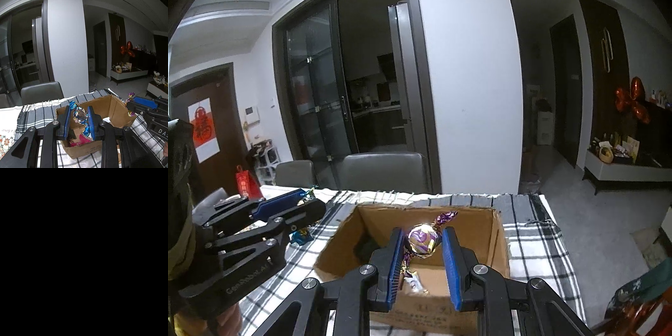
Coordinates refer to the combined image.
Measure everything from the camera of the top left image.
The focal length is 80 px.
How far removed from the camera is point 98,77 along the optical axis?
287.3 cm

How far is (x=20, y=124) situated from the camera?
0.308 m

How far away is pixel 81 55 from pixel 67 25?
0.556 meters

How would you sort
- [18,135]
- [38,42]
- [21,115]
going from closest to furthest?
[18,135]
[21,115]
[38,42]

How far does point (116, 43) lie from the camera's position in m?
2.063

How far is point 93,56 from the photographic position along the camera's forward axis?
11.200 ft

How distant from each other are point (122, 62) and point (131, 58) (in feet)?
1.492

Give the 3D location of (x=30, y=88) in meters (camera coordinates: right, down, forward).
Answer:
(-0.426, 0.031, 0.528)

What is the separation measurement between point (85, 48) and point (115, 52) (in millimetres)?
1415

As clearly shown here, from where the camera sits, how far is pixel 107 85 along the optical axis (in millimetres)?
2249

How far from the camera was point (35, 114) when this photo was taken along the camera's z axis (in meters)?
0.397

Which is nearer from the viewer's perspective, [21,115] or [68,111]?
[68,111]

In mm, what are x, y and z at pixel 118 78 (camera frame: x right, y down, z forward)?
(968, -167, 2122)

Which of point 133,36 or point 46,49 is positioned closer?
point 46,49

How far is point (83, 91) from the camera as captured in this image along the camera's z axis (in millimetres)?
1506

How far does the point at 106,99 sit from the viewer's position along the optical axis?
306 millimetres

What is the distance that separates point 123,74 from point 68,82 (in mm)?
1659

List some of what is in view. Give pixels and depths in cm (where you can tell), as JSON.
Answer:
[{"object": "open cardboard box", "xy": [117, 110], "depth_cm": 28.7}, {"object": "pink wrapper", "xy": [81, 139]}, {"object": "blue foil candy", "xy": [80, 115], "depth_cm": 10.6}]
